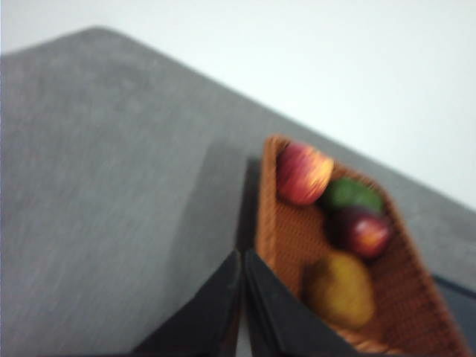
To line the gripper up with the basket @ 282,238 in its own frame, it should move 42 mm right and 120 mm down.
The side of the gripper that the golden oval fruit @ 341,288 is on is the right.
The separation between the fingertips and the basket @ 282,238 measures 253 mm.
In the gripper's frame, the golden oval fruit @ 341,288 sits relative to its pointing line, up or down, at 117 mm down.
